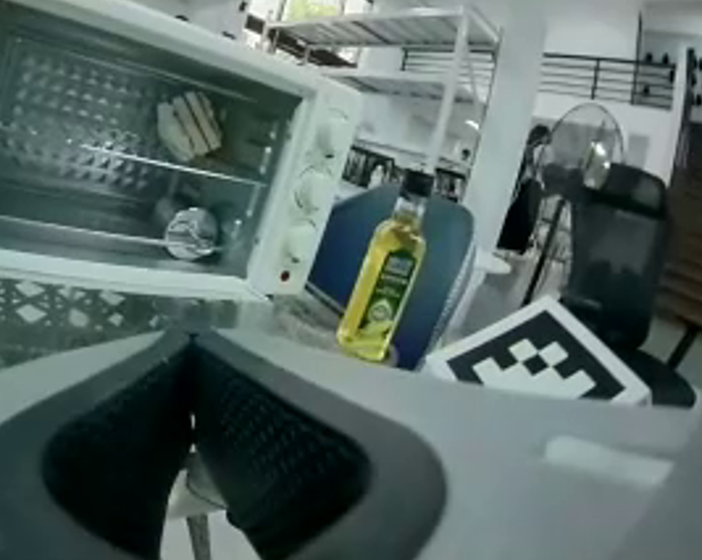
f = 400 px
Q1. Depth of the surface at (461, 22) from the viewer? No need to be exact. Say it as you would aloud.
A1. Eighty-three inches

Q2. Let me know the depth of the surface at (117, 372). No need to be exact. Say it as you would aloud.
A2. Three inches

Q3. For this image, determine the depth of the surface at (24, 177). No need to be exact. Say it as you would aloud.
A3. Sixteen inches

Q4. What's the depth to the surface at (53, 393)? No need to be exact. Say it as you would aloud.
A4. Three inches

